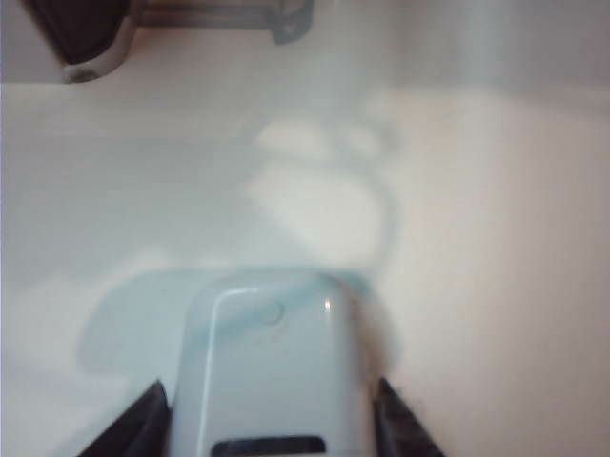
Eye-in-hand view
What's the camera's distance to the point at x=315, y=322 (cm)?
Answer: Approximately 9.6 cm.
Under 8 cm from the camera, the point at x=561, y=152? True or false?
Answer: false
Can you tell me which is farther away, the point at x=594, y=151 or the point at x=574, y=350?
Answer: The point at x=594, y=151, it's more distant.
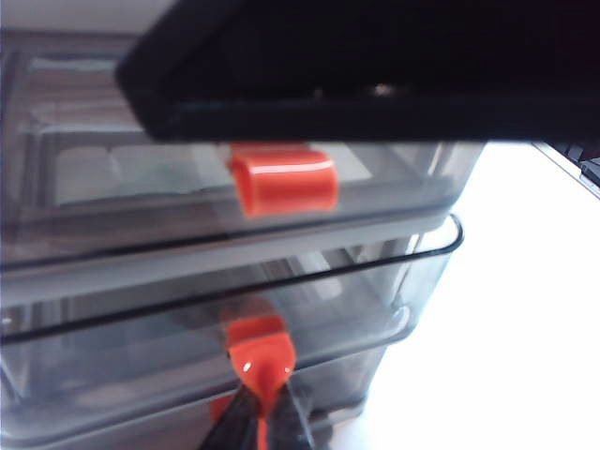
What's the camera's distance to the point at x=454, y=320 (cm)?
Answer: Approximately 23.1 cm.
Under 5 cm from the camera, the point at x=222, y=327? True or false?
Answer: false
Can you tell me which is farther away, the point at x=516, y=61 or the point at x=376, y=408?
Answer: The point at x=376, y=408, it's more distant.
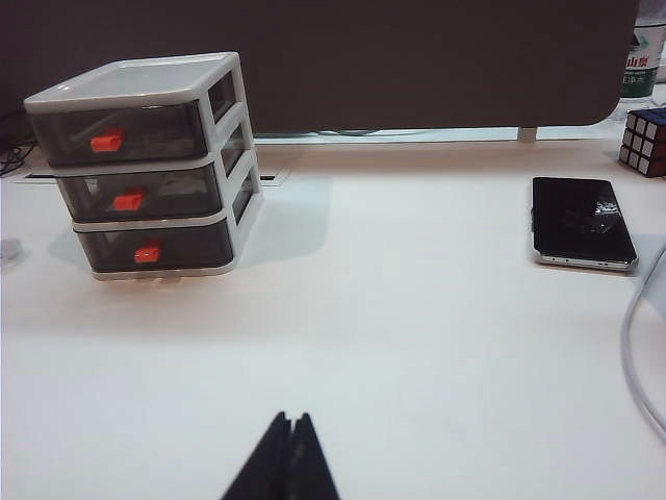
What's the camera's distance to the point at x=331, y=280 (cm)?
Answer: Approximately 39.5 cm.
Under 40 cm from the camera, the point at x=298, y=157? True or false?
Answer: false
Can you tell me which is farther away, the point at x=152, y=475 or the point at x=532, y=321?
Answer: The point at x=532, y=321, it's more distant.
